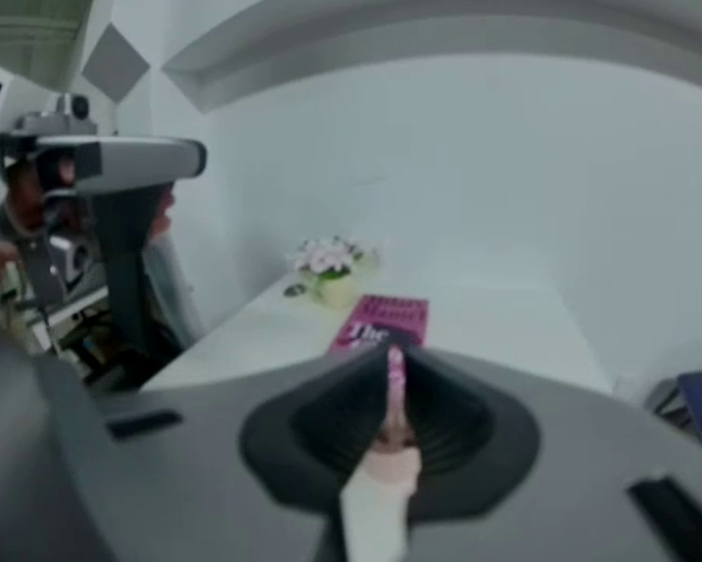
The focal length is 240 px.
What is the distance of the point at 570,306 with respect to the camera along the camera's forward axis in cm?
48.5

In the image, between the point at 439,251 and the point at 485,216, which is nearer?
the point at 485,216

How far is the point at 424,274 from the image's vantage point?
2.004ft

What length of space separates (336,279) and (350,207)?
7.63 inches

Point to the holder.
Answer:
(389, 452)

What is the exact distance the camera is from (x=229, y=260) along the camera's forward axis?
35.25 inches

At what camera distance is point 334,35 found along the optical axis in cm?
39.6

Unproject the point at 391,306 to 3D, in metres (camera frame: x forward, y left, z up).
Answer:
(0.552, -0.092, -0.060)

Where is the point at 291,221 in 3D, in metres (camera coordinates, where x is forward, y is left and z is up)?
(0.702, 0.182, 0.176)

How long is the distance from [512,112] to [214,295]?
107.5 cm

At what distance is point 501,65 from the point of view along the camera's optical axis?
11.94 inches

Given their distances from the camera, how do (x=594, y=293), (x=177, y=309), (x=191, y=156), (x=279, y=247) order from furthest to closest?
(x=177, y=309)
(x=279, y=247)
(x=594, y=293)
(x=191, y=156)

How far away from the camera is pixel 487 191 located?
449mm

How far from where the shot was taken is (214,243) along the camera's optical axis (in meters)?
0.83

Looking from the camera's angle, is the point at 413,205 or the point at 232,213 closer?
the point at 413,205

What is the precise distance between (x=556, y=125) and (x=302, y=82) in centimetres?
63.1

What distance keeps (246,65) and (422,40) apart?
527mm

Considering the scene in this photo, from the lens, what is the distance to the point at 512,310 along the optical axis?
482 mm
